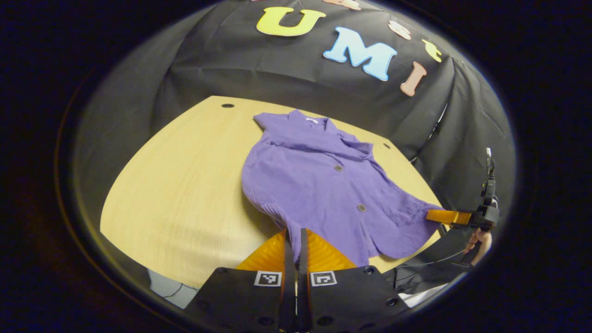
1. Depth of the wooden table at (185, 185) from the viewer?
around 0.233 m
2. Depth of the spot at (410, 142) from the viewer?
around 0.831 m
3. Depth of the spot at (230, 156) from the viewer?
around 0.333 m
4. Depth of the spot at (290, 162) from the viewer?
around 0.370 m
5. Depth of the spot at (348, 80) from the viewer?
around 0.639 m
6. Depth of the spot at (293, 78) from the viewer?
around 0.643 m
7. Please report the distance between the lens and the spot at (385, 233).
around 0.273 m
